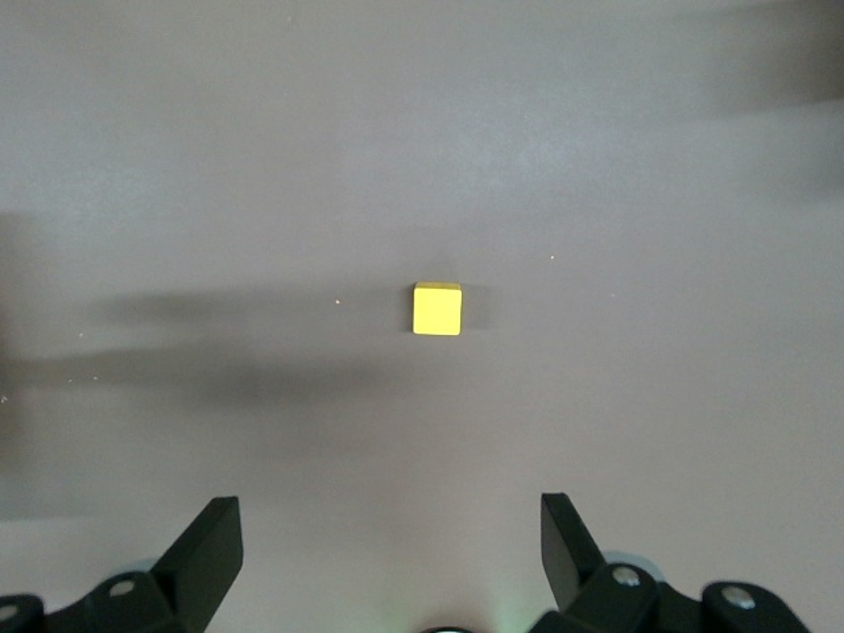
1. Where's the block at (x=435, y=310) relative to the claw, left or right?
Right
2. Ignoring left-right and up-down, how far ahead of the fingers along the approach axis is the block at (x=435, y=310)? Answer in cm. Round it. Say it as you would aloud.
Thirty-eight centimetres
